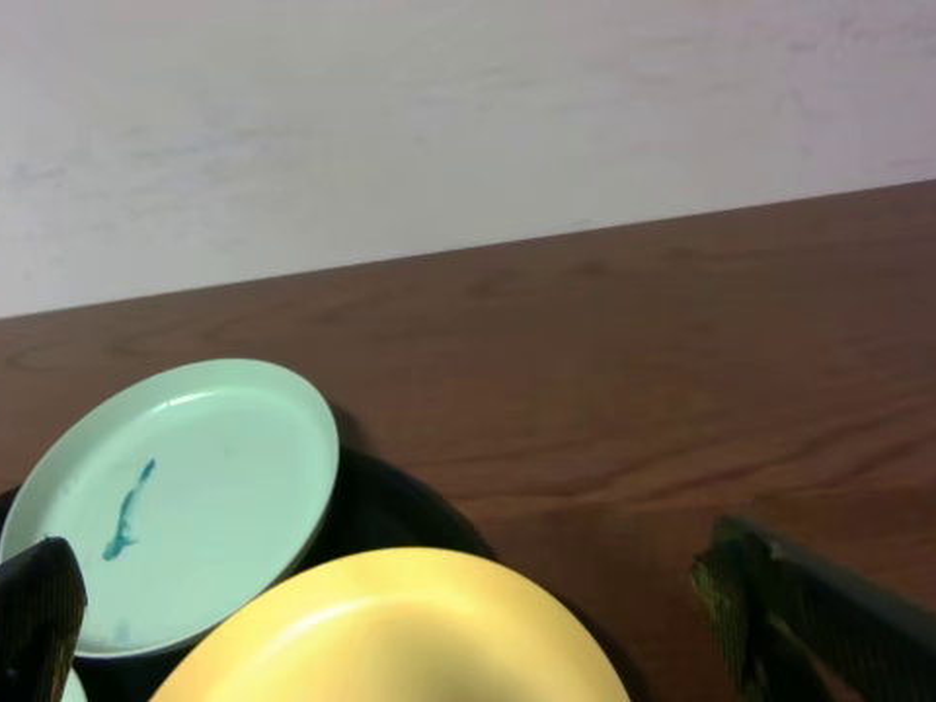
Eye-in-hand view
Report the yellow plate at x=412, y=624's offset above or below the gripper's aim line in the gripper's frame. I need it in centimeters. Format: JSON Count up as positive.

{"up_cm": -13.6}

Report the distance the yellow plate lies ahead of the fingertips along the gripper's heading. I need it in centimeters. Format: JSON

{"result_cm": 11.4}

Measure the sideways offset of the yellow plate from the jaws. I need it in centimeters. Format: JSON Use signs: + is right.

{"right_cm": 1.5}

